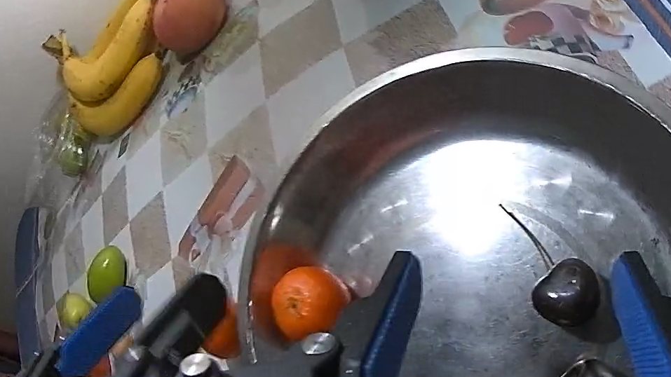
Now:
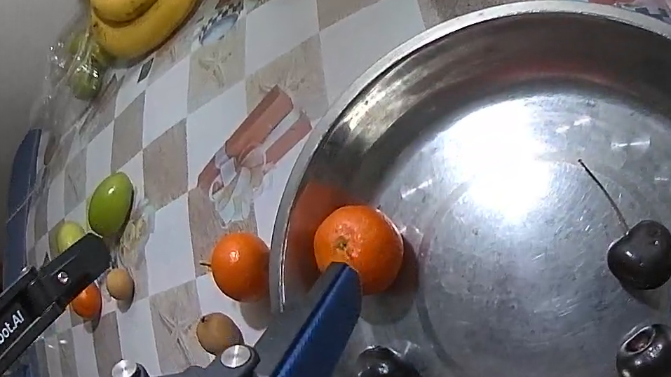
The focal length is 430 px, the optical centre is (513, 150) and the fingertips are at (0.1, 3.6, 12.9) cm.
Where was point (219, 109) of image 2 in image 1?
[190, 180]
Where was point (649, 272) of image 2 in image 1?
[571, 310]
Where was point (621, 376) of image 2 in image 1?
out of view
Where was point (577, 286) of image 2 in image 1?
[511, 326]
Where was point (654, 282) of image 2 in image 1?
[579, 319]
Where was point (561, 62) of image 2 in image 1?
[475, 110]
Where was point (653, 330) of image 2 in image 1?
[584, 365]
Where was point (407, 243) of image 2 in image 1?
[356, 296]
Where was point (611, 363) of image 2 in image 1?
out of view
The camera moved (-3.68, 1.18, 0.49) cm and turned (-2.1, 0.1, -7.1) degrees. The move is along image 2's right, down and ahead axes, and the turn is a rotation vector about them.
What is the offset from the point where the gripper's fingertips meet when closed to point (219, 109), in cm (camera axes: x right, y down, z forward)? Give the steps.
Same point in image 1: (190, 180)
Lens distortion: too large to triangulate
Estimated depth ~ 24.7 cm
Right of the camera ~ -20.4 cm
Down from the camera ~ -2.9 cm
Offset = (right, down, depth) - fingertips = (-20.4, -2.9, 24.7) - (0.1, 3.6, 12.9) = (-20.5, -6.5, 11.8) cm
Between the fingers? no
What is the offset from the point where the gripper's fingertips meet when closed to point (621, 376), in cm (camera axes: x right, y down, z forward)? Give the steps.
Same point in image 1: out of view, so can't triangulate
Estimated depth ~ 14.2 cm
Right of the camera ~ 4.1 cm
Down from the camera ~ 8.5 cm
Offset = (right, down, depth) - fingertips = (4.1, 8.5, 14.2) - (0.1, 3.6, 12.9) = (4.0, 4.9, 1.3) cm
Between the fingers? no
